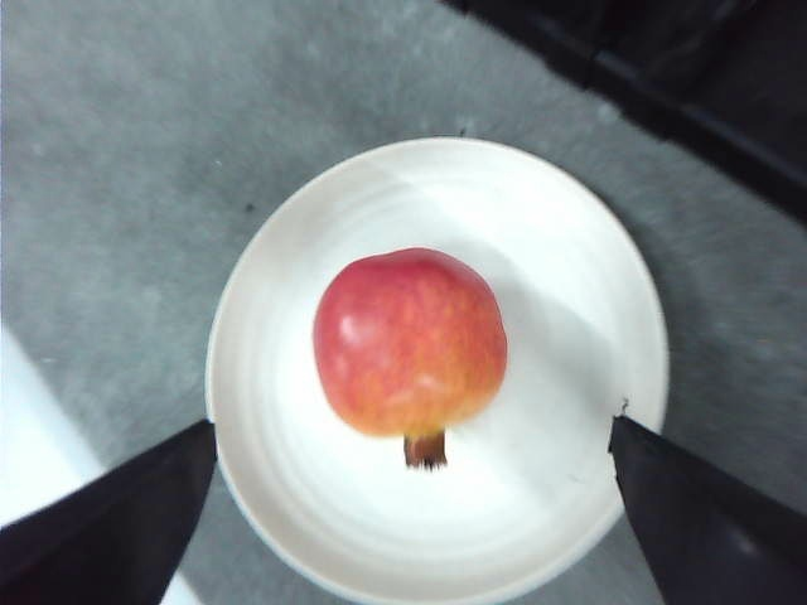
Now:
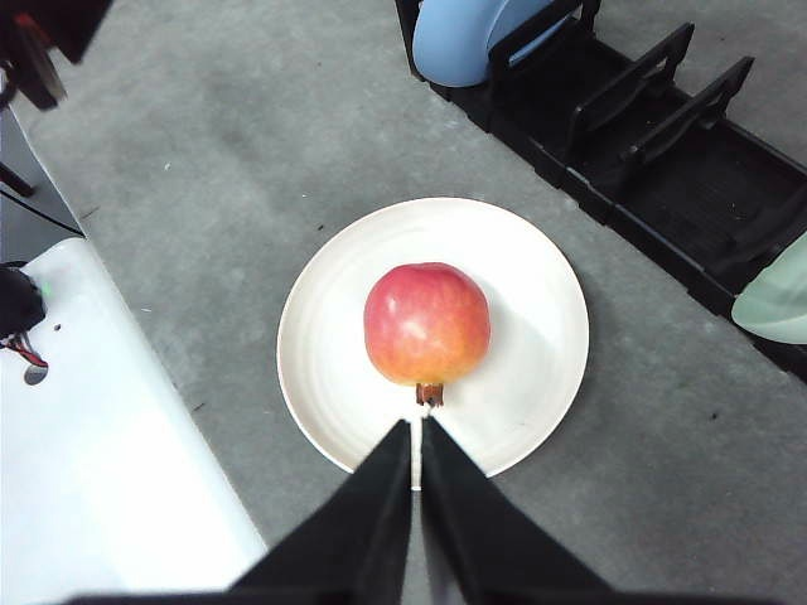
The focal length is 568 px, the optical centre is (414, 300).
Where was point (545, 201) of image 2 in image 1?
[567, 113]
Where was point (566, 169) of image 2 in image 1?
[597, 58]
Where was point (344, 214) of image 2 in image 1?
[279, 183]
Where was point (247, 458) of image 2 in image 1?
[207, 557]
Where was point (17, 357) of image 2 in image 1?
out of view
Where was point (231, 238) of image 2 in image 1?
[135, 242]
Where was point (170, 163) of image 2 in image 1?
[42, 143]
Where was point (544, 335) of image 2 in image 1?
[590, 335]
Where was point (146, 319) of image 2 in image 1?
[51, 373]
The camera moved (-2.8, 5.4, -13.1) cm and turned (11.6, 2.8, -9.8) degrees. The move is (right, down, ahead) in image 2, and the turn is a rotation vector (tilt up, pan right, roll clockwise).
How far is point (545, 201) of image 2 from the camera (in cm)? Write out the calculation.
Match in image 1: (567, 113)
Lens distortion: small
With the camera's turn undone = (567, 113) rotated by (-11.6, -2.8, 9.8) degrees = (551, 260)
Parallax in y = 260 - 201 = 59 px
Pixels from centre = 260 - 300 = -40 px
Depth = (focal length * move down - pixels from centre * move ahead) / parallax = (568 * 5.4 - (-40) * (-13.1)) / 59 = (3067.2 - 524) / 59 = 2543.2 / 59 = 43.1 cm
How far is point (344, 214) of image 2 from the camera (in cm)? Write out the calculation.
Match in image 1: (279, 183)
Lens distortion: small
With the camera's turn undone = (279, 183) rotated by (-11.6, -2.8, 9.8) degrees = (265, 275)
Parallax in x = 265 - 344 = -79 px
Pixels from centre = 265 - 414 = -149 px
Depth = (focal length * move right - pixels from centre * move ahead) / parallax = (568 * (-2.8) - (-149) * (-13.1)) / (-79) = (-1590.4 - 1951.9) / (-79) = -3542.3 / (-79) = 44.8 cm
